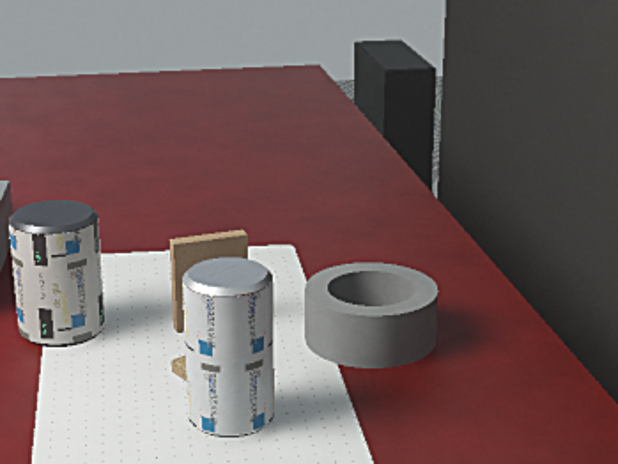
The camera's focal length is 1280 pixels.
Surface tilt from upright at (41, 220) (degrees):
88
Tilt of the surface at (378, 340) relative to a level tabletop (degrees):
90
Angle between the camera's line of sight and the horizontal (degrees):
21
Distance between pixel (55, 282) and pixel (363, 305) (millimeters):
271
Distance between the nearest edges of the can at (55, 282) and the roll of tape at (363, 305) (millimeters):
176
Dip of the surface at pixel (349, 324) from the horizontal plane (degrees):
90
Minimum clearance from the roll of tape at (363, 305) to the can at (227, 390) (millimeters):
91
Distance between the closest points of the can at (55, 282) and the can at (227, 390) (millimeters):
151
